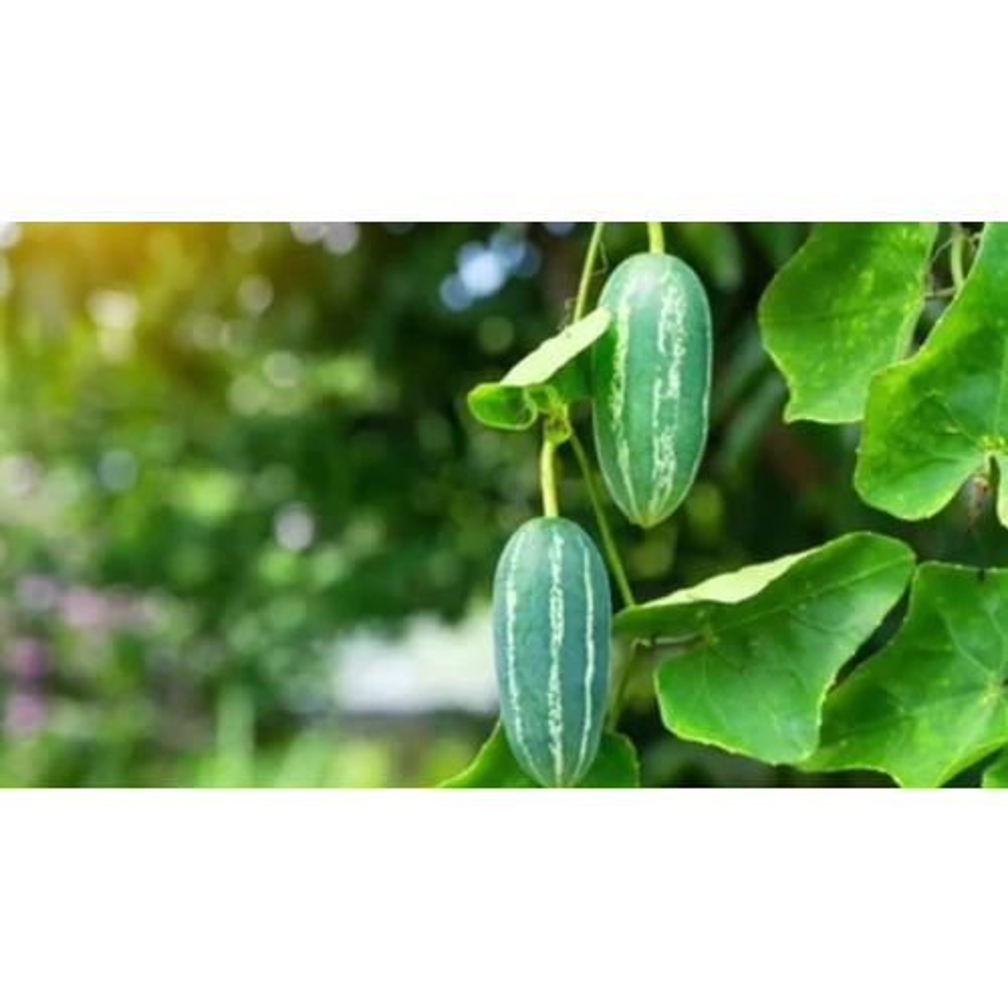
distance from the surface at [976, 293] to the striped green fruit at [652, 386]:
7.5 centimeters
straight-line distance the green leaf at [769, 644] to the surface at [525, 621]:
6.1 centimeters
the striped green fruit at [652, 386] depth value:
47.9 centimeters
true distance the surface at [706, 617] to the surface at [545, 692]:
5.0 centimeters
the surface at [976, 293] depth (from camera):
51.1 centimeters
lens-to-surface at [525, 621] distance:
48.2 centimeters
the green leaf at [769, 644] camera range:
52.0 centimeters
